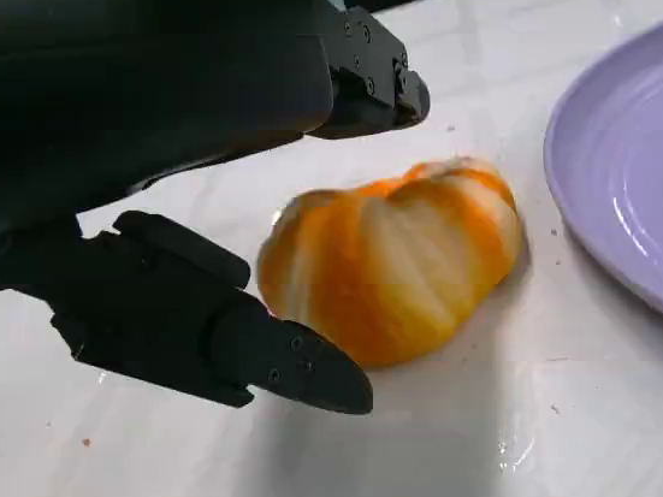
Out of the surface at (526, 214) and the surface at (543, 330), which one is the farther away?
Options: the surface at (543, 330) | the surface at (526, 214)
the surface at (526, 214)
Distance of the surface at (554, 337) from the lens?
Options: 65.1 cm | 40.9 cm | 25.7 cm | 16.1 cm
16.1 cm
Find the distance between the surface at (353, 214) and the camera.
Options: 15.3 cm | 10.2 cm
15.3 cm
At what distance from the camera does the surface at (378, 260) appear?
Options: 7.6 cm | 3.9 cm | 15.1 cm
15.1 cm
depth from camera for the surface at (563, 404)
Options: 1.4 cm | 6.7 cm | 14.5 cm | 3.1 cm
14.5 cm
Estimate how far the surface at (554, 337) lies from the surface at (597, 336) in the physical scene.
1.3 cm.
